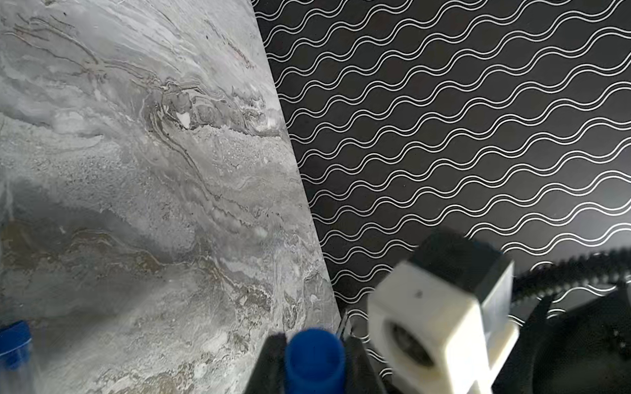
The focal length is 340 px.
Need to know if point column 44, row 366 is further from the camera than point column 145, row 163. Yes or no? No
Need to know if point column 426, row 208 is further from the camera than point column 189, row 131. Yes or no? Yes
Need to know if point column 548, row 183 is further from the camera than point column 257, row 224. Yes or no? Yes
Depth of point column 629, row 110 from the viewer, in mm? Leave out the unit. 516
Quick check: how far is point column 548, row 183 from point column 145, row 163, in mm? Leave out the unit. 605
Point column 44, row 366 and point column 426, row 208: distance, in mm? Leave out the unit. 572
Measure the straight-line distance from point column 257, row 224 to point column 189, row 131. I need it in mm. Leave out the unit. 154
